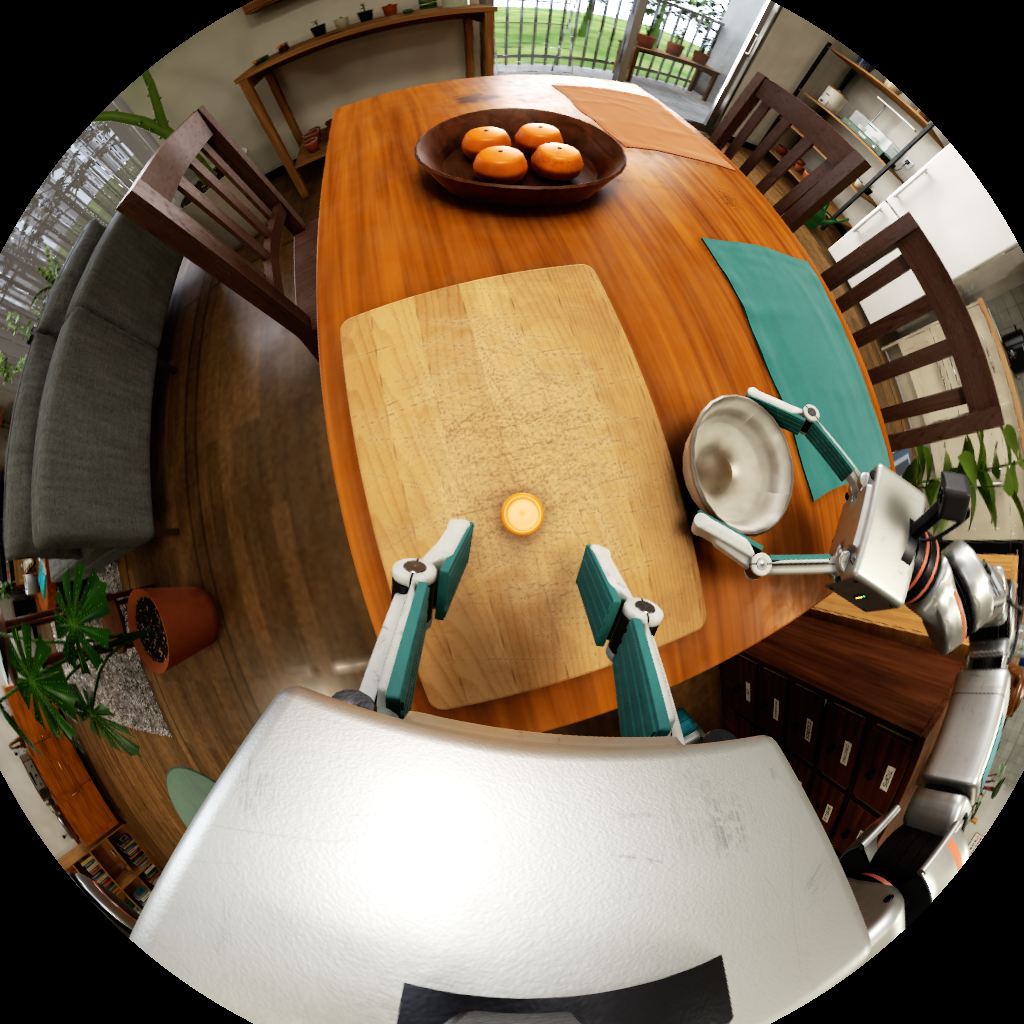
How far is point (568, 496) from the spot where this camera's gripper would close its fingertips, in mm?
105

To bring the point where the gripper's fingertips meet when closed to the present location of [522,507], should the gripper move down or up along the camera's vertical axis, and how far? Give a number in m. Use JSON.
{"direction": "up", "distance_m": 0.031}

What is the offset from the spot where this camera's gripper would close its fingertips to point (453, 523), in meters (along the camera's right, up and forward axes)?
(-0.037, 0.022, 0.003)

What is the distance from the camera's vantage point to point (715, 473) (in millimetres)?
278

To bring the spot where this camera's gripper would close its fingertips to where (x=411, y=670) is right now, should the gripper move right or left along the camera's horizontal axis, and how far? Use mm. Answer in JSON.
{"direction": "left", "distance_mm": 34}

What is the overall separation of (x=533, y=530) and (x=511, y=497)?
0.091 ft

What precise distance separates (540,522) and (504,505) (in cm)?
2.8

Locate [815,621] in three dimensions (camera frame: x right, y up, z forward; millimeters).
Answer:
(942, -340, 741)

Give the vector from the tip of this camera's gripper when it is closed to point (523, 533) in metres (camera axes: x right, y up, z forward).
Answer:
(0.001, 0.013, 0.070)

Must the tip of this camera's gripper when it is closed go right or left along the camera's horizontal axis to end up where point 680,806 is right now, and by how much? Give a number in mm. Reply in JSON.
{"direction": "right", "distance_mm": 18}

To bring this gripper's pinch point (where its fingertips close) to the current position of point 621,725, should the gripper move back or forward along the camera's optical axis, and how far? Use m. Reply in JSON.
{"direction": "back", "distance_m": 0.078}

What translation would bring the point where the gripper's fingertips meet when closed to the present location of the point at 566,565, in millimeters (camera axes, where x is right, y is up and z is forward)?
(34, -13, 88)

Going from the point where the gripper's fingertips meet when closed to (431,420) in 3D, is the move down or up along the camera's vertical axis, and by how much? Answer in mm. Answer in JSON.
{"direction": "up", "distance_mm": 100}

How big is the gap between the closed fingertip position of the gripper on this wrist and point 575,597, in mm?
104

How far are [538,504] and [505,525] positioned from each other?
0.090 feet

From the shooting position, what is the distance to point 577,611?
257 mm

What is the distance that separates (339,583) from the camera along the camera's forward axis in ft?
3.168

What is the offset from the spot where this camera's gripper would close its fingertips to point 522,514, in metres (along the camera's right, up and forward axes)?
(0.000, 0.026, 0.071)

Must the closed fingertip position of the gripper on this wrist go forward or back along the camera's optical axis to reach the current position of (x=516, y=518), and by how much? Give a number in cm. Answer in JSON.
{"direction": "forward", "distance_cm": 7.1}

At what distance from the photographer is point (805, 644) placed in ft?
2.198
